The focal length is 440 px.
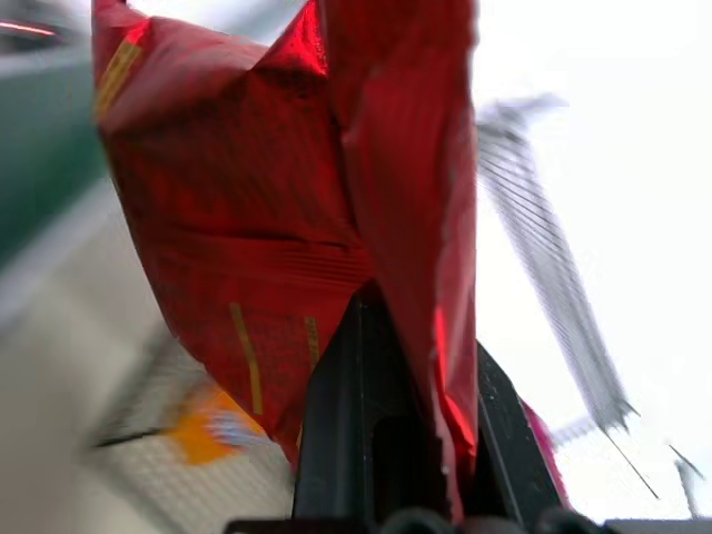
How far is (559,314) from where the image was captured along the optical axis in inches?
21.22

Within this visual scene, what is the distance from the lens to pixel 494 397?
70 mm

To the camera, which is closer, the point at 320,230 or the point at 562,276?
the point at 320,230

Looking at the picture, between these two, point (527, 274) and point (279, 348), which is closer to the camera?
point (279, 348)

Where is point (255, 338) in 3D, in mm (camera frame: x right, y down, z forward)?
(-27, 19, 118)

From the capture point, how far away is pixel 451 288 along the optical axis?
7.6cm

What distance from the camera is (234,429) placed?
31.0cm

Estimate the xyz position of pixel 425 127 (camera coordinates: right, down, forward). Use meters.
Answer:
(0.012, -0.025, 0.077)

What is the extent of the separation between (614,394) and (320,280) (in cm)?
62.6

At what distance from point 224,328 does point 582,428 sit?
0.652 meters

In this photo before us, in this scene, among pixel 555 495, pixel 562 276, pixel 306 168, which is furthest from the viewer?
pixel 562 276

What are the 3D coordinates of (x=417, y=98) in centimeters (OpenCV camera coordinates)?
(1.1, -2.9, 7.6)

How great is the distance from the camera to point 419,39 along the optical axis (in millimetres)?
73

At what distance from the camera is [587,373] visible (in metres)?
0.574

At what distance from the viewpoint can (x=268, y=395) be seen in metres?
0.123

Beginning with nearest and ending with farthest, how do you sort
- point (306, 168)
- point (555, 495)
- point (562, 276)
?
point (555, 495) → point (306, 168) → point (562, 276)

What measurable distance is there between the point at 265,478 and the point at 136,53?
0.388 m

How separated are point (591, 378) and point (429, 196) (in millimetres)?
604

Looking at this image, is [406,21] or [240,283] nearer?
[406,21]

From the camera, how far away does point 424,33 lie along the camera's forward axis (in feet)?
0.238

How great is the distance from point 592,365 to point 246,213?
58.9cm

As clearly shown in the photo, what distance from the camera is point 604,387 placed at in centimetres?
58.4
